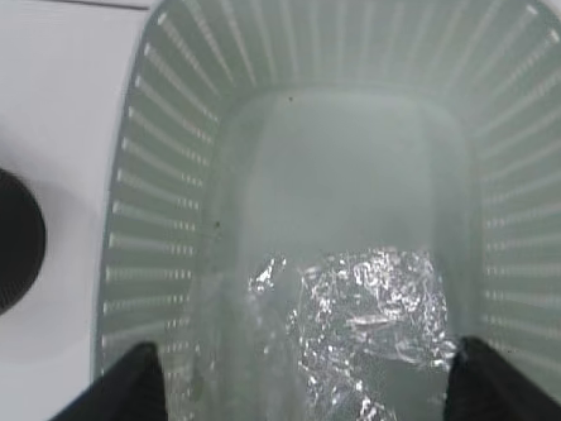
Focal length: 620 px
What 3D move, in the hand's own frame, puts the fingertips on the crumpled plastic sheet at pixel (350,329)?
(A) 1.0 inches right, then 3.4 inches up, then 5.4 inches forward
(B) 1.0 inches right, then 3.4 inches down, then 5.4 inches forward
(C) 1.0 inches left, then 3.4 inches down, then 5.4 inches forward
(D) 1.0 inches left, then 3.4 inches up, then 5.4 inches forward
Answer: (B)
